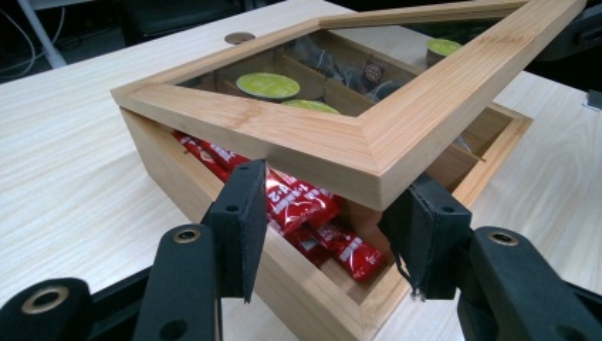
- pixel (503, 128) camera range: 9.8 in
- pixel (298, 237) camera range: 7.9 in
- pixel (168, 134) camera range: 8.2 in
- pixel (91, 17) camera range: 77.2 in
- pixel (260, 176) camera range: 3.6 in
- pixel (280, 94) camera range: 9.7 in
